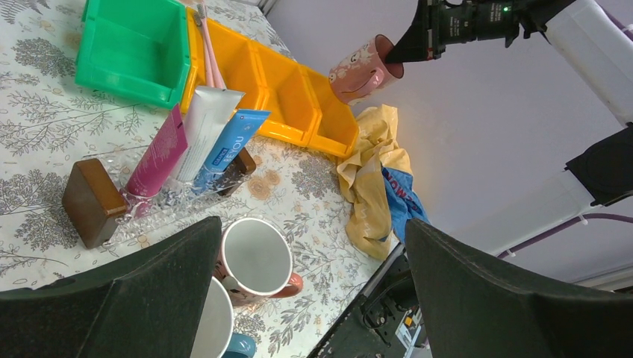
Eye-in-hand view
Which way to the blue mug at (218, 343) from the tool tip, left or right?
Answer: Easy: left.
What's the range from the camera to the blue mug at (218, 343)?
Answer: Around 0.257m.
